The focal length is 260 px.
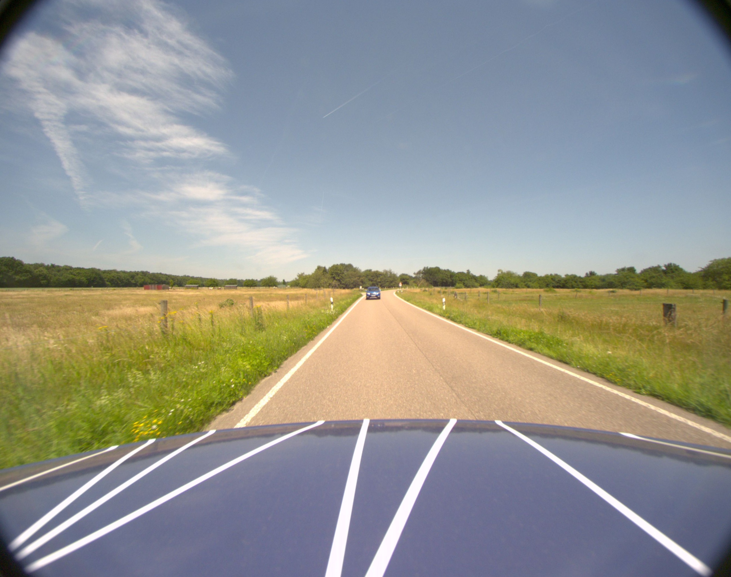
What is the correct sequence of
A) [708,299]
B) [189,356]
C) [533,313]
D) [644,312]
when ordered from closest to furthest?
[189,356] < [533,313] < [644,312] < [708,299]

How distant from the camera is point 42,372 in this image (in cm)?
417

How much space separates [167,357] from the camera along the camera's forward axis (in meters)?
5.22

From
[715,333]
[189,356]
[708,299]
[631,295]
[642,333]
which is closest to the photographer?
[189,356]

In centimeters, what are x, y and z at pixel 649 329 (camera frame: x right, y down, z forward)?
(998, 133, 907)

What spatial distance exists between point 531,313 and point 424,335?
9830mm

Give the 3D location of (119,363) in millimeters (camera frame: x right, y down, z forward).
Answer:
(-4184, 1220, 4342)

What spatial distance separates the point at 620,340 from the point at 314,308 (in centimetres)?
1490

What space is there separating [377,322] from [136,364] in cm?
900

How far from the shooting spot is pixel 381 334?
940 cm

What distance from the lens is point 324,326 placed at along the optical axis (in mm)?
10567

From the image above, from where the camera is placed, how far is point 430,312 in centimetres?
1758

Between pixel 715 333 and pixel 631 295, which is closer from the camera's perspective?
pixel 715 333

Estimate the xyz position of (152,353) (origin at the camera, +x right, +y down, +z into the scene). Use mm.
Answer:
(-4199, 1222, 5036)

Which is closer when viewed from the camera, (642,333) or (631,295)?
(642,333)

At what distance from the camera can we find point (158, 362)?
189 inches

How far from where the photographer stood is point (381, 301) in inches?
1119

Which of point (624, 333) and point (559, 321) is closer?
point (624, 333)

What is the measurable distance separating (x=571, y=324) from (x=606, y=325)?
70.2 inches

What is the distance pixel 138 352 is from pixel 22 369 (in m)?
1.34

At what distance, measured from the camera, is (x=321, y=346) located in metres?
7.71

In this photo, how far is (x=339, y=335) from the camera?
933 centimetres

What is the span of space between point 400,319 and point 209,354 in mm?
9298
